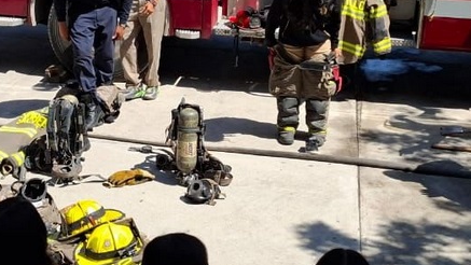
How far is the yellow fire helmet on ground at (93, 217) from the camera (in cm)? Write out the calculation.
Edge pixels: (57, 238), (120, 210)
True span ~ 38.6 cm
Span in the image = sqrt((120 - 57)**2 + (238 - 210)**2) = 69 px
Focal length ~ 800 px
Depth = focal length * true span / span in the image = 800 * 38.6 / 69 = 447.5 cm
